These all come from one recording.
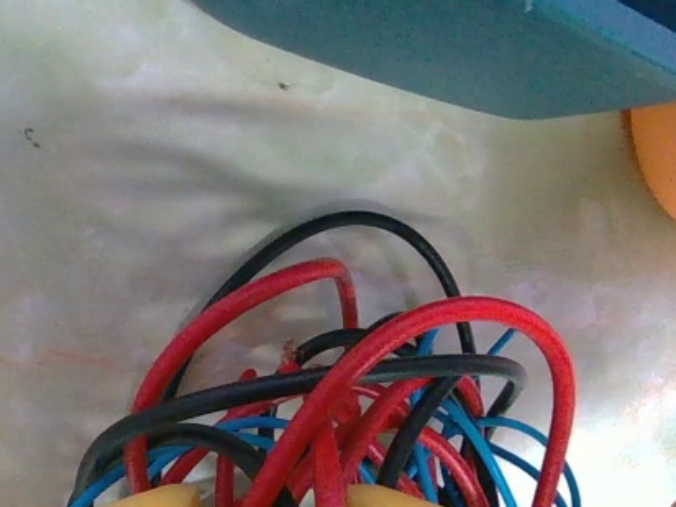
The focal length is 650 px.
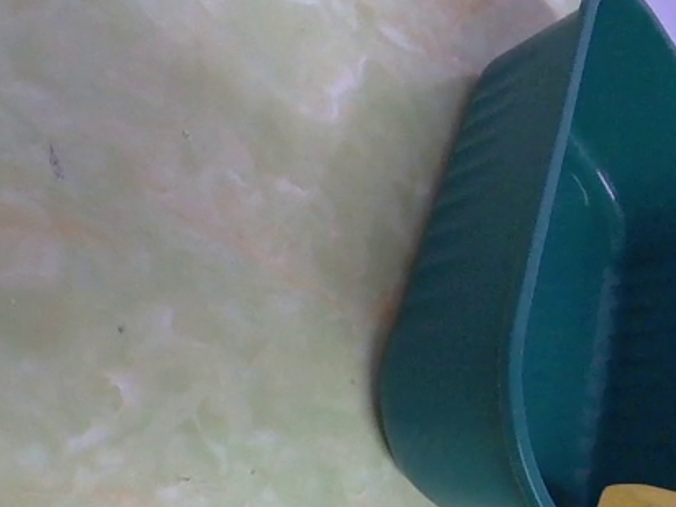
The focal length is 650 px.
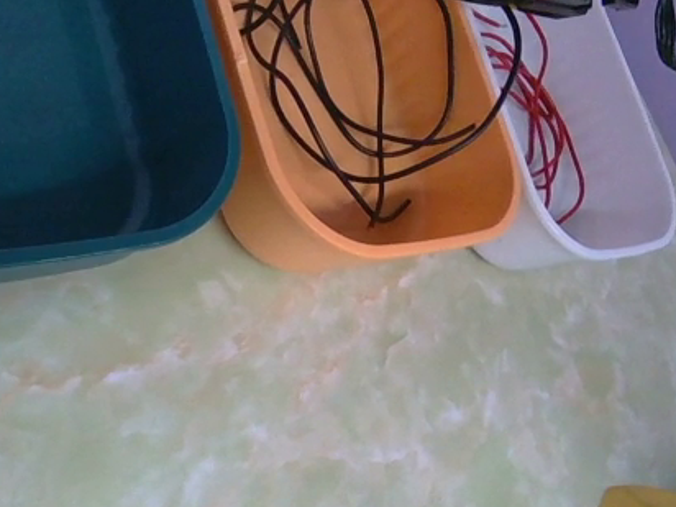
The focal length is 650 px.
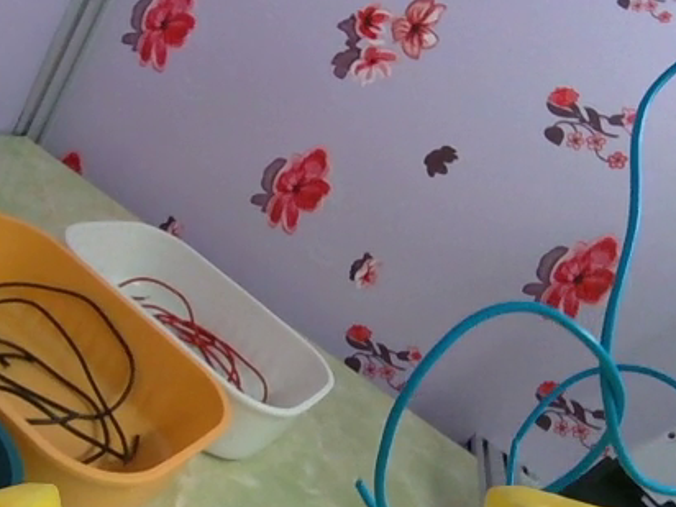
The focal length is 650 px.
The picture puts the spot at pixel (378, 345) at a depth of 0.85 m.
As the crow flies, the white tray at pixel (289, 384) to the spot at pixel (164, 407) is 0.16 m.
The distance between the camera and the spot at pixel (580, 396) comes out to 0.82 m.
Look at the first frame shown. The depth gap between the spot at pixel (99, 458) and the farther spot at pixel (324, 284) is 0.04 m.
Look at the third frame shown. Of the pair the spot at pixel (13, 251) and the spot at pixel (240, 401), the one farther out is the spot at pixel (240, 401).
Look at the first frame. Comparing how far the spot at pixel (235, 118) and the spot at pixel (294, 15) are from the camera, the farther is the spot at pixel (235, 118).
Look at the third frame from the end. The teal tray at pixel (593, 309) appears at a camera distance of 0.35 m.
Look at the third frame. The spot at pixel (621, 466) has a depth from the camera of 0.44 m.
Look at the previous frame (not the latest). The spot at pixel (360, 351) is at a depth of 0.34 m.
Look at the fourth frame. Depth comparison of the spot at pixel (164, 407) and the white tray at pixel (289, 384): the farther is the white tray at pixel (289, 384).
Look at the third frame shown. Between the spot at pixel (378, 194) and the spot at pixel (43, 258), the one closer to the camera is the spot at pixel (43, 258).
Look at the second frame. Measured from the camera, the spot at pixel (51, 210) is 0.17 m away.
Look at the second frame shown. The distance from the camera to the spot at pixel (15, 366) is 0.15 m.
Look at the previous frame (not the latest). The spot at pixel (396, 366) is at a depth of 0.35 m.
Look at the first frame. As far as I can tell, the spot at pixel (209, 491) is 0.12 m from the camera.
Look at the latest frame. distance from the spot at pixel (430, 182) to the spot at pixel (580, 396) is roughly 0.32 m
